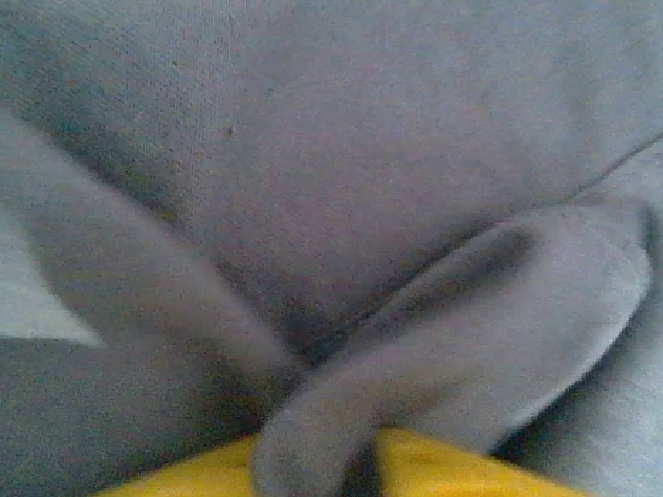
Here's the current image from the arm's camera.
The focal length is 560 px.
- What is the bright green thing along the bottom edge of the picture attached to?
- The bright thing along the bottom edge is yellow, not green, and what it's attached to can't be seen.
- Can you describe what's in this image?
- It's a blurry close-up of soft grey fabric with folds and a seam, with something bright at the bottom edge.
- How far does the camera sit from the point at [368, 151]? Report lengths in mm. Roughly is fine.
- Approx. 108 mm
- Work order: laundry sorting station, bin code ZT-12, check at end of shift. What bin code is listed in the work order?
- ZT-12
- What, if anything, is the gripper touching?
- It appears to be up against a bunched fold of grey cloth, though it's not clear whether it's gripping it.
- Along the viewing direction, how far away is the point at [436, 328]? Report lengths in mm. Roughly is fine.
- Approx. 97 mm
